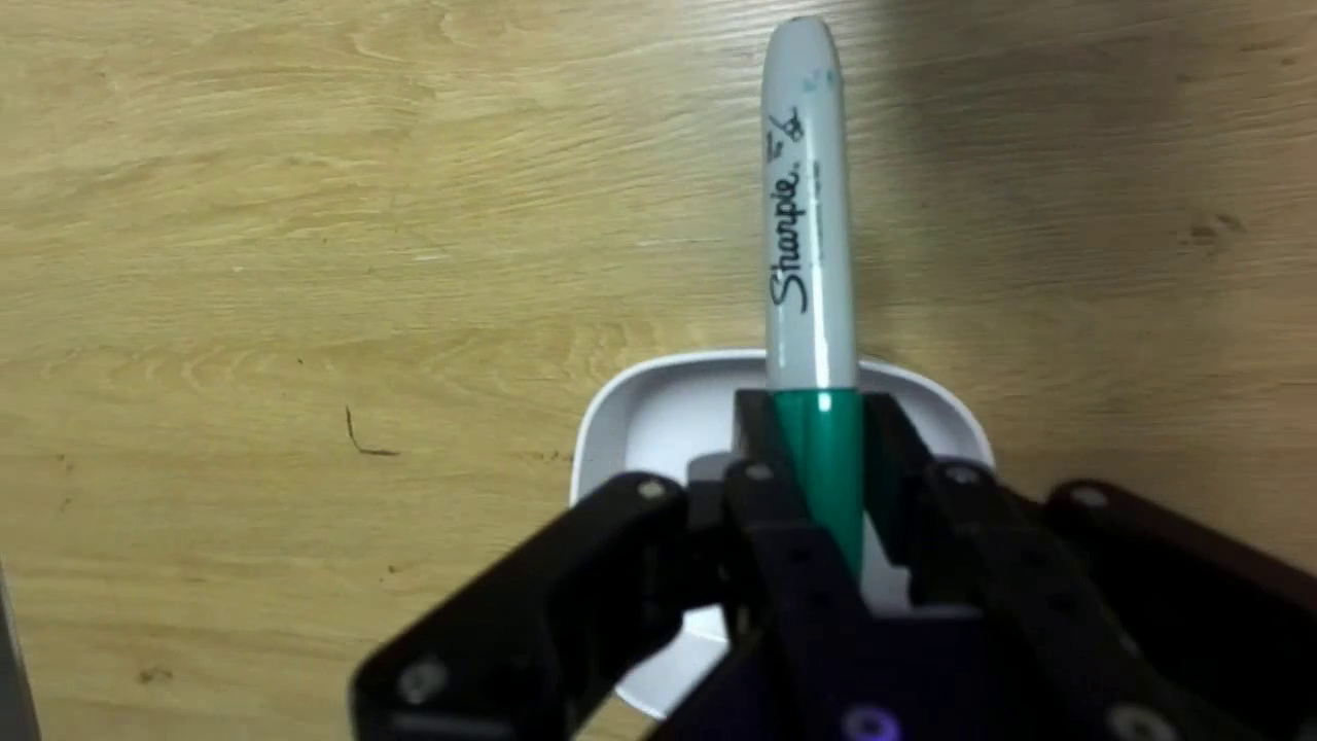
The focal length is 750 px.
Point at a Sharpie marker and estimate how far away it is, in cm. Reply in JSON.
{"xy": [807, 209], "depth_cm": 17.1}
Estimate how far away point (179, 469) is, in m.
0.450
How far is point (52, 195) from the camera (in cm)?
42.9
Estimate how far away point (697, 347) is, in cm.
36.4
